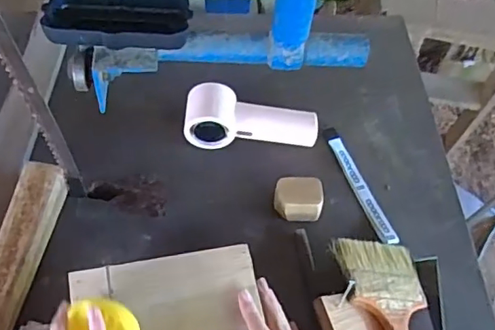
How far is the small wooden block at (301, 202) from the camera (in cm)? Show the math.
Edge pixels: (273, 199), (324, 199)
True span ≈ 5.7 cm
Span in the image = 324 − 273 = 51 px
Focal length ≈ 530 px
Distance from the camera = focal length × true span ÷ span in the image = 530 × 5.7 ÷ 51 = 59.2 cm
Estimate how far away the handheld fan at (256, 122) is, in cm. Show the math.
Edge pixels: (184, 115), (317, 116)
True span ≈ 16.4 cm
Span in the image = √((317 − 184)² + (116 − 115)²) = 133 px
Distance from the camera = focal length × true span ÷ span in the image = 530 × 16.4 ÷ 133 = 65.4 cm
